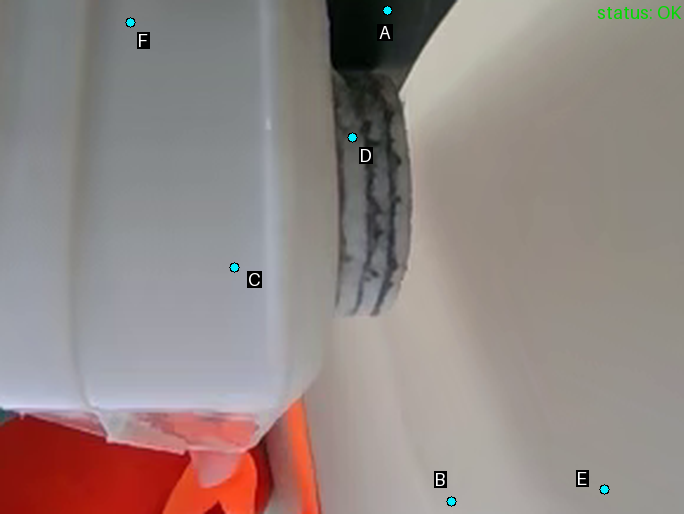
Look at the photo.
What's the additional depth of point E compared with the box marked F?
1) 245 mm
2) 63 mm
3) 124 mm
3
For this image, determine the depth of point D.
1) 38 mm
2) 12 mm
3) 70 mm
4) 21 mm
3
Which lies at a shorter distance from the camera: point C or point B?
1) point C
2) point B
1
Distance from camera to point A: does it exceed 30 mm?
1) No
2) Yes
2
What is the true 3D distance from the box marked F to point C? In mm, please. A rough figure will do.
17 mm
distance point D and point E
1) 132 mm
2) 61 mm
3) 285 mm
1
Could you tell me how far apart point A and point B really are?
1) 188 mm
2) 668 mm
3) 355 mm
1
